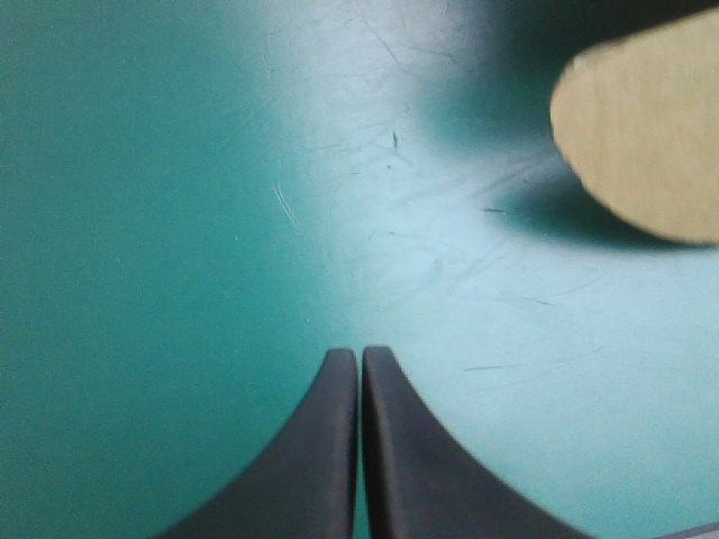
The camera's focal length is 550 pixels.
How much distance separates the camera from the spot at pixel (686, 291)?
A) 36 cm
B) 21 cm
C) 60 cm
D) 13 cm
=> B) 21 cm
From where this photo was taken, how far away is the spot at pixel (478, 464)?
A) 24 cm
B) 13 cm
C) 7 cm
D) 4 cm
=> C) 7 cm
What depth would a depth sensor at the camera report for the spot at pixel (603, 32)?
A) 52 cm
B) 25 cm
=> B) 25 cm
What's the distance from my viewpoint to the spot at pixel (526, 119)?
A) 69 cm
B) 41 cm
C) 14 cm
D) 24 cm
=> D) 24 cm
how far away is the spot at pixel (26, 258) from the camera in this shot
A) 23 cm
B) 82 cm
C) 43 cm
=> A) 23 cm
Along the viewing direction, how far away is the spot at pixel (347, 119)?
A) 12 cm
B) 6 cm
C) 24 cm
D) 3 cm
=> C) 24 cm
I'd like the distance from the camera to the spot at pixel (567, 174).
A) 15 cm
B) 10 cm
C) 23 cm
D) 34 cm
=> C) 23 cm
